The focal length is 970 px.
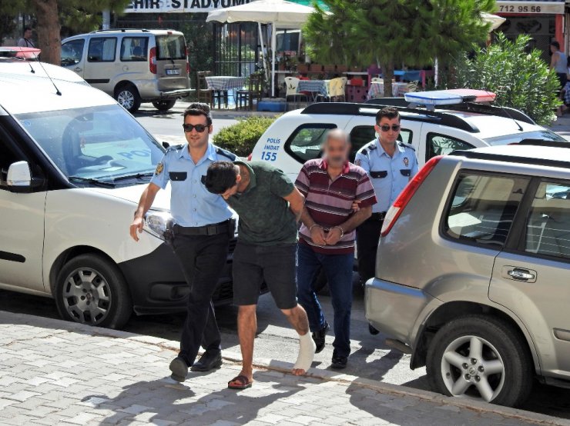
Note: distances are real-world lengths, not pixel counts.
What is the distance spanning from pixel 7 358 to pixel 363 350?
2573 millimetres

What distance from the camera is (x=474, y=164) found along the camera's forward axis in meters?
5.77

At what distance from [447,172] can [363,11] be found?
32.7 ft

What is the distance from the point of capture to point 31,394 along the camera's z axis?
5.60m

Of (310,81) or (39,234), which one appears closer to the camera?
(39,234)

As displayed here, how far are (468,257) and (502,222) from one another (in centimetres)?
28

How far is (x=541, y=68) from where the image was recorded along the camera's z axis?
618 inches

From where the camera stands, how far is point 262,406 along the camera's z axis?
218 inches

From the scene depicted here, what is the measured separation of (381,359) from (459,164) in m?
1.84

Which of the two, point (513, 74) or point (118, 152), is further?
point (513, 74)

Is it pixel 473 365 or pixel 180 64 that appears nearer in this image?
pixel 473 365

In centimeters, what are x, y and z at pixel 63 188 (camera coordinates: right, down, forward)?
(-173, -19, 755)

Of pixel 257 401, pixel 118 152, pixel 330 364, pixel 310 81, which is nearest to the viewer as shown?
pixel 257 401

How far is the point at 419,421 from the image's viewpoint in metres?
5.29

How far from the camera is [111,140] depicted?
827 cm

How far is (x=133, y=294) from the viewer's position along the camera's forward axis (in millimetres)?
7285

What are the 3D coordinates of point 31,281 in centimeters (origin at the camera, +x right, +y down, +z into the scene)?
(-202, 55, 773)

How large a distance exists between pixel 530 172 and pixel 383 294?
119cm

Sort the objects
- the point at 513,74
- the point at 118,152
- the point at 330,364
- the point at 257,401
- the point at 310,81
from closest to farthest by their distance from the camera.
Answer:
the point at 257,401
the point at 330,364
the point at 118,152
the point at 513,74
the point at 310,81

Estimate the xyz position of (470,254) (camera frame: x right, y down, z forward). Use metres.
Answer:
(1.07, 0.24, 5.62)

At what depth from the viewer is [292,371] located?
620 centimetres

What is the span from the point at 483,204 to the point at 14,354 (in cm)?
318

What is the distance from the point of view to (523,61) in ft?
51.2
